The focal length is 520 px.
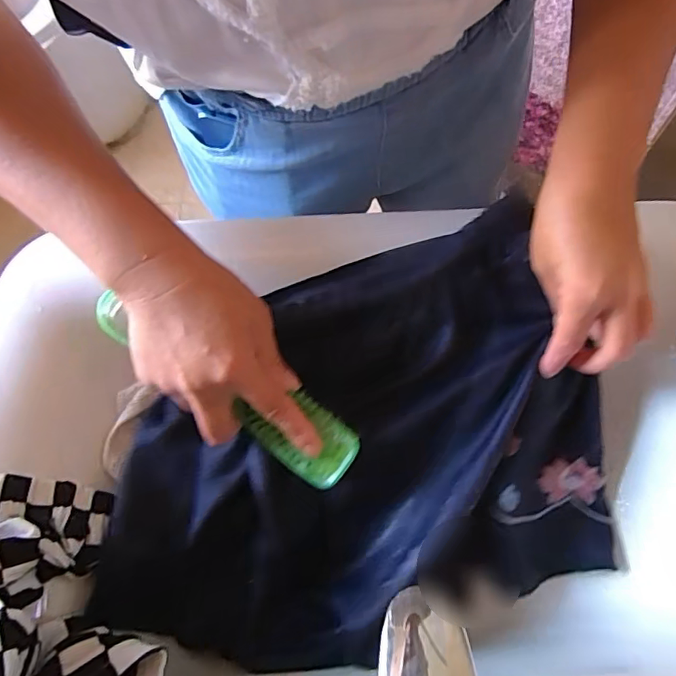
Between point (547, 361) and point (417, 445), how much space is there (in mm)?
108

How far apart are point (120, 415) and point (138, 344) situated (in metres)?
0.08

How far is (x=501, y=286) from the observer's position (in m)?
0.35

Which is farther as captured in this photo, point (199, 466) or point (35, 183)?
point (199, 466)

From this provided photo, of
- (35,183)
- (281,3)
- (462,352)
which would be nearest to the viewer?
(281,3)

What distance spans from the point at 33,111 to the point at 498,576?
1.366 ft

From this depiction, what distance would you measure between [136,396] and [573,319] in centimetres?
30.1

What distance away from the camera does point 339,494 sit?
0.38 metres

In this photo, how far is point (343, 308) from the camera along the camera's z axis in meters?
0.37

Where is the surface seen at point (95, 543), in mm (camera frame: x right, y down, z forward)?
(-147, 127, 360)

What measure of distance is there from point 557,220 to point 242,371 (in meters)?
0.21

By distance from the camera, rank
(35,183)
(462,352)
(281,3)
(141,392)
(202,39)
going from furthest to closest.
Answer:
(141,392) → (462,352) → (35,183) → (202,39) → (281,3)

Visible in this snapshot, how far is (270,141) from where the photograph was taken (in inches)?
16.09

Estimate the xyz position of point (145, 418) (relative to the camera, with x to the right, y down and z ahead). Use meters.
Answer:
(-0.129, 0.054, 0.387)

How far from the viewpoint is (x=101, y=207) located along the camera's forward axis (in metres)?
0.30

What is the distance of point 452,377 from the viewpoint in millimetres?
362

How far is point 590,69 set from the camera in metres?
0.28

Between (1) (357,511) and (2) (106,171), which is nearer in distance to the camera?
(2) (106,171)

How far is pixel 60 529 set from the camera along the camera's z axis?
0.35 metres

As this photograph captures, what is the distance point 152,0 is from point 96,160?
10.4cm

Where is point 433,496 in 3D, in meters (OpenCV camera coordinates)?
(0.068, 0.108, 0.360)

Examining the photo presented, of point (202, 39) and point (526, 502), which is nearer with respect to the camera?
point (202, 39)

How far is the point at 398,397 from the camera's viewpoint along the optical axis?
368 millimetres
